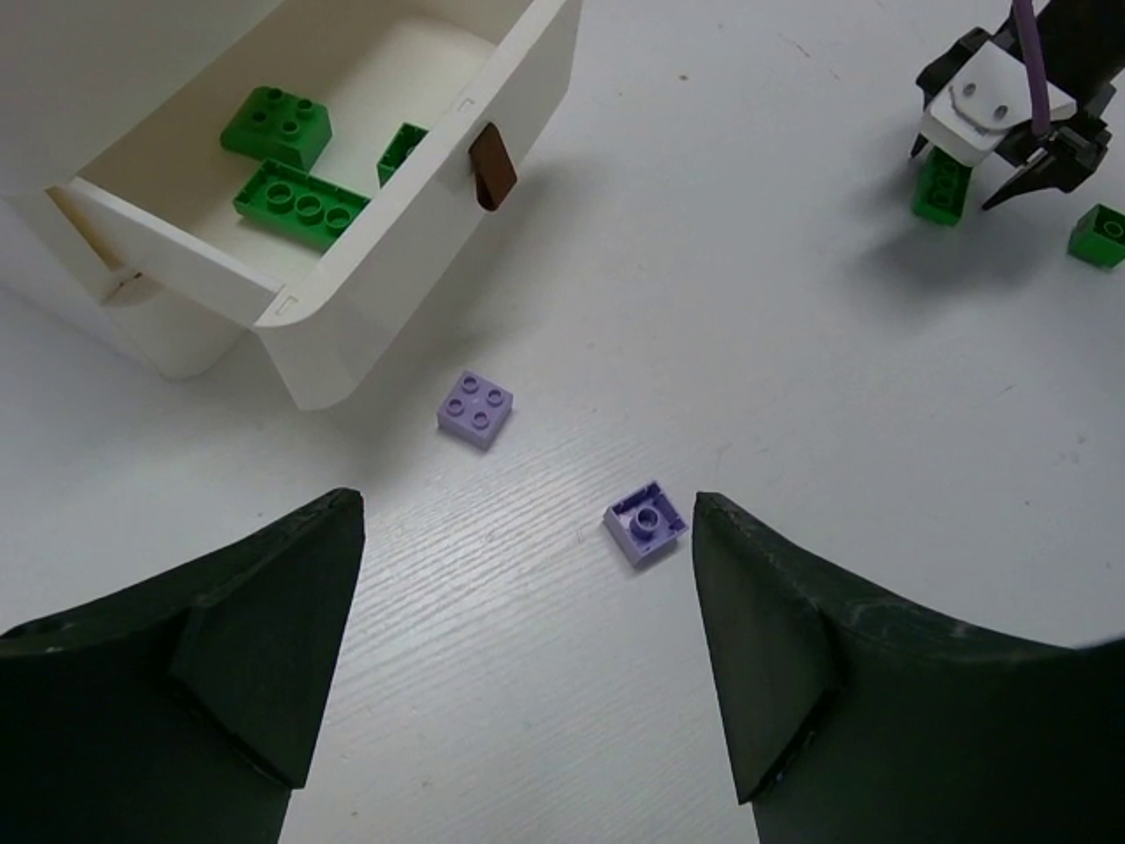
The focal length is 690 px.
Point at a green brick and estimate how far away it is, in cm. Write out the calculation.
Position in the image: (283, 127)
Endpoints: (235, 113), (325, 143)
Size in pixels = √((325 − 235)² + (143 − 113)²) = 95 px
Actual size ≈ 4.5 cm
Depth = focal length × actual size ÷ size in pixels = 690 × 4.5 ÷ 95 = 32.7 cm
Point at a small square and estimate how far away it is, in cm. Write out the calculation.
Position in the image: (475, 412)
Endpoints: (460, 436), (491, 381)
Size in pixels = √((491 − 460)² + (436 − 381)²) = 63 px
Actual size ≈ 3.6 cm
Depth = focal length × actual size ÷ size in pixels = 690 × 3.6 ÷ 63 = 39.4 cm
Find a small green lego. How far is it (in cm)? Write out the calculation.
Position in the image: (943, 183)
Endpoints: (918, 180), (965, 194)
Size in pixels = √((965 − 918)² + (194 − 180)²) = 49 px
Actual size ≈ 3.6 cm
Depth = focal length × actual size ÷ size in pixels = 690 × 3.6 ÷ 49 = 50.7 cm
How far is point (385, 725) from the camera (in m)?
0.334
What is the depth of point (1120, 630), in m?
0.387
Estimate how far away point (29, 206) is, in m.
0.263
